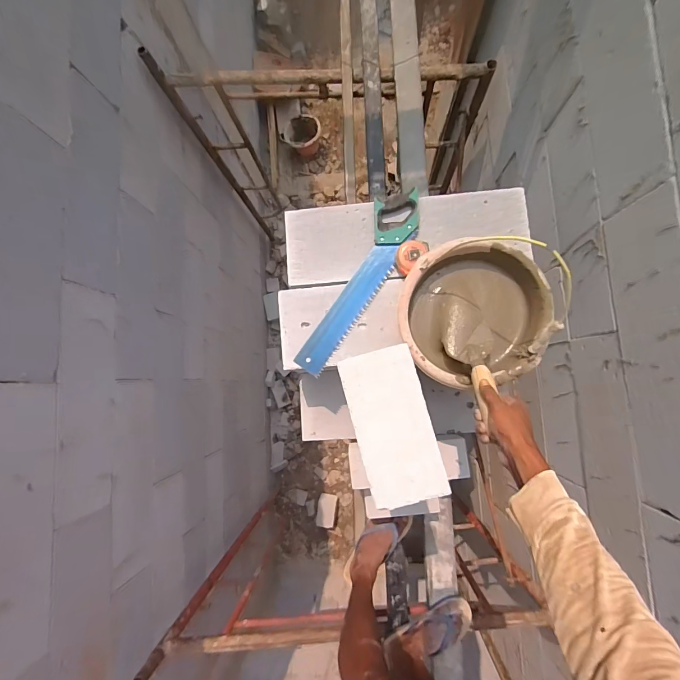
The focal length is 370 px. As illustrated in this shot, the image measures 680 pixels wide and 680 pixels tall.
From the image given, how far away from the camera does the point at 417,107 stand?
1372 millimetres

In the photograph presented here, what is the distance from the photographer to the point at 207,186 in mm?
1950

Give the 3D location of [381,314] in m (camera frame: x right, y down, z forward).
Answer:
(0.105, -0.064, 0.924)

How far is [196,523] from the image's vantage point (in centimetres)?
172.5

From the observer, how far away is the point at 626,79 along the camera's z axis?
2.491 ft

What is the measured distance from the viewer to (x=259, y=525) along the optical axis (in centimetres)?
237.8

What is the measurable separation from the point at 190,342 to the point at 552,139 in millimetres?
1528

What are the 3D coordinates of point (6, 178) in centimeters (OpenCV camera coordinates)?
(-73.1, -35.5, 80.9)

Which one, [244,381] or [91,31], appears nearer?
[91,31]

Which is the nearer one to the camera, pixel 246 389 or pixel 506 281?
pixel 506 281

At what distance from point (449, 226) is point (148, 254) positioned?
1.05 m

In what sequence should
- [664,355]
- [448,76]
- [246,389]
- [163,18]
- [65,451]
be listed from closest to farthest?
[664,355] → [65,451] → [448,76] → [163,18] → [246,389]

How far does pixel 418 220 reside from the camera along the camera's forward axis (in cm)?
94.3

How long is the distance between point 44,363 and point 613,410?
53.28 inches

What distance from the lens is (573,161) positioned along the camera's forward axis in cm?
96.6

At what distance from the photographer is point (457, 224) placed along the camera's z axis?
94.9 centimetres

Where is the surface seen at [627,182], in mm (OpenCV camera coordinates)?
(596, -326, 766)

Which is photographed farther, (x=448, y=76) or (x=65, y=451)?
(x=448, y=76)

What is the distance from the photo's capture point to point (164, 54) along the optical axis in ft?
5.40

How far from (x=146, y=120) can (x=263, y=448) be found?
2.02m

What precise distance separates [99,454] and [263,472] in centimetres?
171.6

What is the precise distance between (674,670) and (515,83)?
1614mm

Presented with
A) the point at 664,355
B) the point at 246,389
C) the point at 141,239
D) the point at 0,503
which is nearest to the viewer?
the point at 664,355
